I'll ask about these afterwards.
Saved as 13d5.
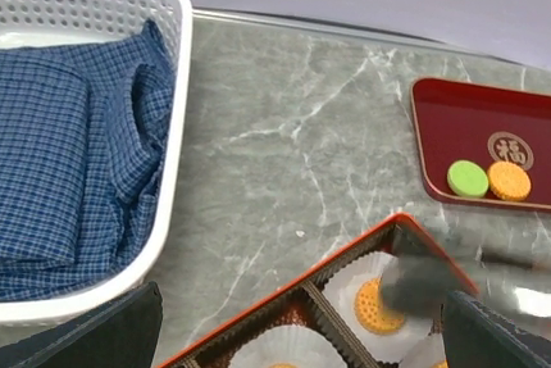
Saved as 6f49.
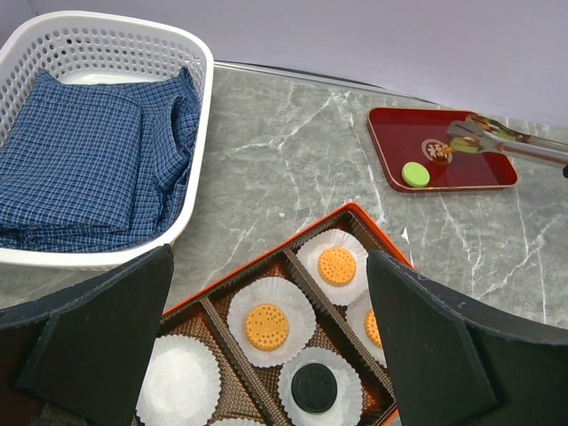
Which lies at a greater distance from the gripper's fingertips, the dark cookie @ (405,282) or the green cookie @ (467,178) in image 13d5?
the green cookie

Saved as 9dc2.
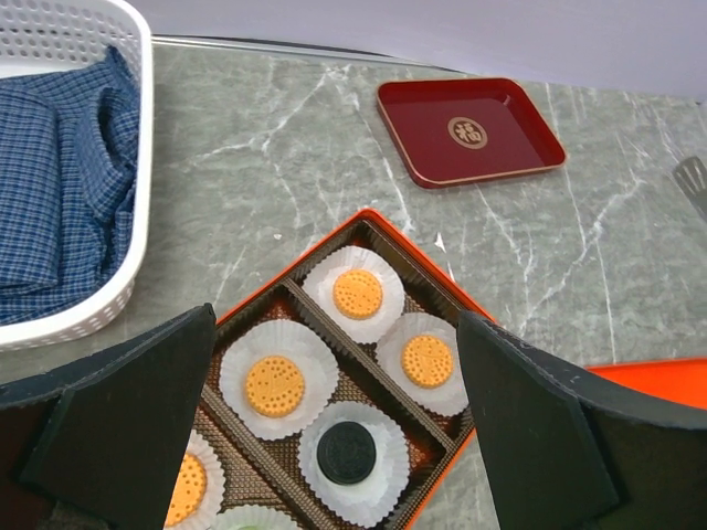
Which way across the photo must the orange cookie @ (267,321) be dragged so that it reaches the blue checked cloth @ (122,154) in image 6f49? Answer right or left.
left

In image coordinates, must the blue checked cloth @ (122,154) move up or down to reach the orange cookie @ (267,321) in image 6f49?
down

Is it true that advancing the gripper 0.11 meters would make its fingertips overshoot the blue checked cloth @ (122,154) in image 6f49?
no

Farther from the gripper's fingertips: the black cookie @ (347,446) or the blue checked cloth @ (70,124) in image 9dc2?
the blue checked cloth

